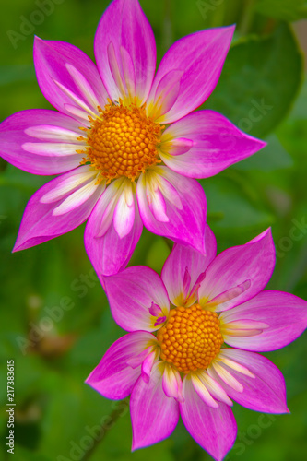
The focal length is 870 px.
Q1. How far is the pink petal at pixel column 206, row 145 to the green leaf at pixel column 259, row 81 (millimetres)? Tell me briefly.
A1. Around 56 millimeters, point to point.

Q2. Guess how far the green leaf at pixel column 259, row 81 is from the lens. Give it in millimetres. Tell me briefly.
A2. Its depth is about 280 millimeters.

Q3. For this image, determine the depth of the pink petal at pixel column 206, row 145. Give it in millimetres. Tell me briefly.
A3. About 234 millimeters from the camera.

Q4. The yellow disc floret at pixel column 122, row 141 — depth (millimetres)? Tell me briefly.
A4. Maybe 244 millimeters.

